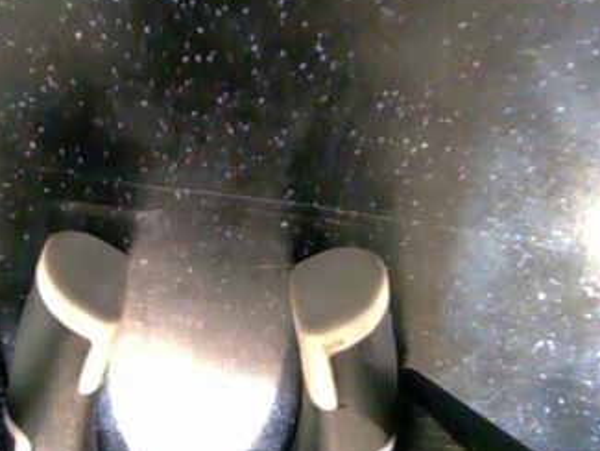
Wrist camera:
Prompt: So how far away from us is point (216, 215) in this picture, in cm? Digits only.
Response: 8.2

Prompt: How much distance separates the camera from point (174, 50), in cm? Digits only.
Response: 7.0

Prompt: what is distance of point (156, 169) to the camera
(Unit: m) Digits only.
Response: 0.077

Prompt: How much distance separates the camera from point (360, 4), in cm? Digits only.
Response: 7.2

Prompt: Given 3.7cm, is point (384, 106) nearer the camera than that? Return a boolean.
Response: False

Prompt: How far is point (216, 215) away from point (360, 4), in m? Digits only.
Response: 0.032

